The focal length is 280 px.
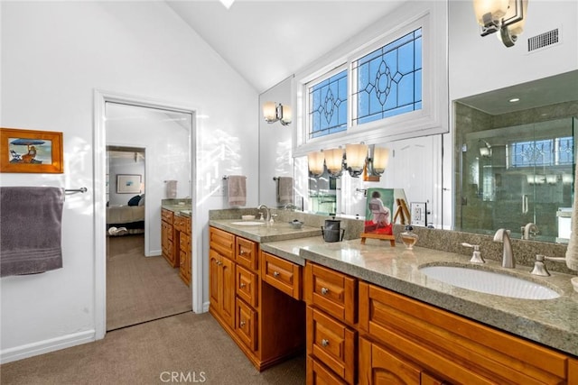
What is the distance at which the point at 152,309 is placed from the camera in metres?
2.68

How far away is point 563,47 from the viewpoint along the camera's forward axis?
3.68 ft

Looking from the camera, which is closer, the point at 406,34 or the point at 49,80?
the point at 406,34

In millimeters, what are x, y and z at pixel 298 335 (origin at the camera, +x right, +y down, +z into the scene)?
(72, 1083, 2096)

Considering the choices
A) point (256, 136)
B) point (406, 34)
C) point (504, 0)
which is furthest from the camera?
point (256, 136)

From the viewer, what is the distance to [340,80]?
2.31 m

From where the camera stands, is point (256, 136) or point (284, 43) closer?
point (284, 43)

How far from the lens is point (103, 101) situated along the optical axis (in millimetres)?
2346

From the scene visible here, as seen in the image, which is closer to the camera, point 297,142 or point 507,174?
point 507,174

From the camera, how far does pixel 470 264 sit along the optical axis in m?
1.21

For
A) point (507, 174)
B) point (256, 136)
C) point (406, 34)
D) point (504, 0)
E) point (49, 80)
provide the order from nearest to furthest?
point (504, 0) < point (507, 174) < point (406, 34) < point (49, 80) < point (256, 136)

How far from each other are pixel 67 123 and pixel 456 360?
2858mm

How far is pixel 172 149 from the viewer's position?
9.26 ft

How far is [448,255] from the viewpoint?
1383 mm

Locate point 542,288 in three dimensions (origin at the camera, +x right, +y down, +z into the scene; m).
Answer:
(0.90, 0.34, 0.99)

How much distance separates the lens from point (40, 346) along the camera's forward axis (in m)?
2.12

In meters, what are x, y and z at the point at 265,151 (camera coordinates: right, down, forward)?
(-0.26, -0.45, 3.08)

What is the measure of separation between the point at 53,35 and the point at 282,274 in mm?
2543

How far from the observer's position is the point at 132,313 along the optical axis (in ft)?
8.48

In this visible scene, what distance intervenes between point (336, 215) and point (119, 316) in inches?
85.0

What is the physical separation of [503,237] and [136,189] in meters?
2.80

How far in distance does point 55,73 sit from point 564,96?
3.17m

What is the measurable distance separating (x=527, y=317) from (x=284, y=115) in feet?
7.96
